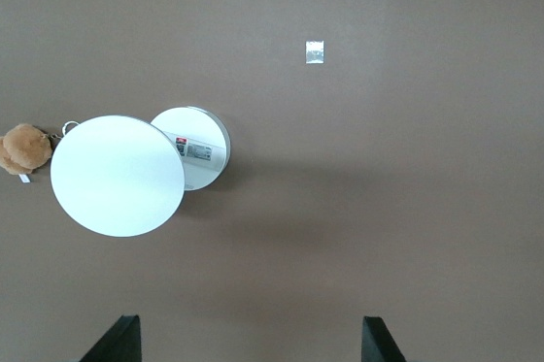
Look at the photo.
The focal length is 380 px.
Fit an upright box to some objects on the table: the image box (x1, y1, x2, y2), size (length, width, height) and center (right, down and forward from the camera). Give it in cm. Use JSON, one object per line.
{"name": "round white lamp", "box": [51, 108, 230, 237], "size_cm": [12.7, 11.2, 22.5], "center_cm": [-13.0, -2.6, 44.9]}

